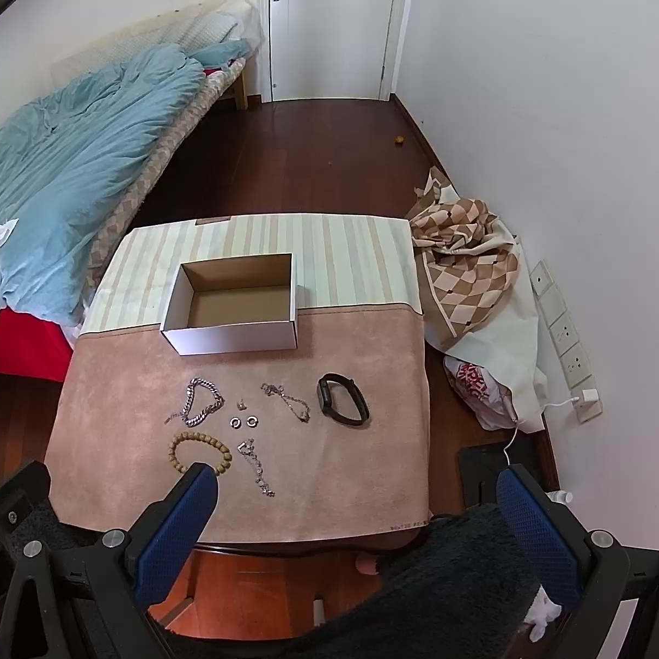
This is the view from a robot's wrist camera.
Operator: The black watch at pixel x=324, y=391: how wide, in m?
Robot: ~0.055 metres.
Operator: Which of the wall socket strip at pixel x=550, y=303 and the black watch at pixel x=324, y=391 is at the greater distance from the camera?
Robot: The wall socket strip.
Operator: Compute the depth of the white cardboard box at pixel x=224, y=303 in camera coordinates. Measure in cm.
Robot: ~48.5 centimetres.
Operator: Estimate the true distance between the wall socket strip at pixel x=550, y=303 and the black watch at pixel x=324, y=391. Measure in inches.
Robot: ~27.1 inches.
